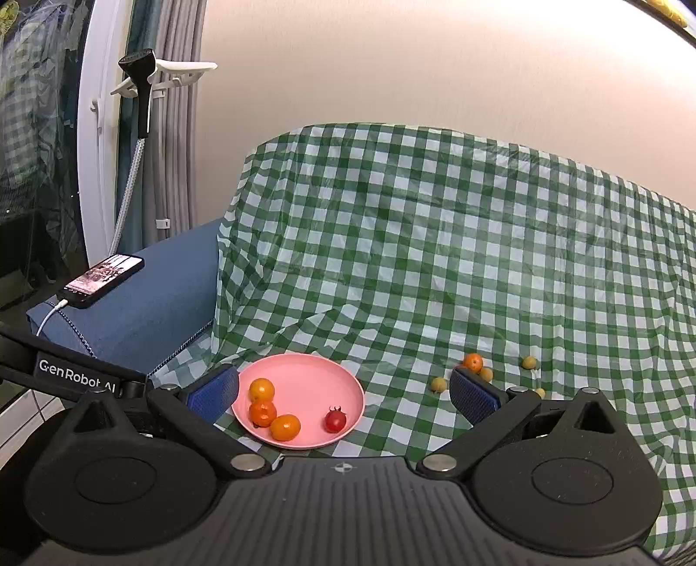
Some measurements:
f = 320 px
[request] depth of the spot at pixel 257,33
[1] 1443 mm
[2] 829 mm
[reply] [2]
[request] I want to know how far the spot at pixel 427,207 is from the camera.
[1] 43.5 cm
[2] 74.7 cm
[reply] [2]
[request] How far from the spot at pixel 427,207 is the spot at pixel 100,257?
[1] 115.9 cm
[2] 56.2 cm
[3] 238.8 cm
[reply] [1]
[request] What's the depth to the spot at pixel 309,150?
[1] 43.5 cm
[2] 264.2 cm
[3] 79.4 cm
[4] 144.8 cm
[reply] [3]
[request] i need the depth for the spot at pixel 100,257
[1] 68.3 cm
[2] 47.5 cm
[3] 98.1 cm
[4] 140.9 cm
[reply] [3]
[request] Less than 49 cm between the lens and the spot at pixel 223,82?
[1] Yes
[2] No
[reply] [2]
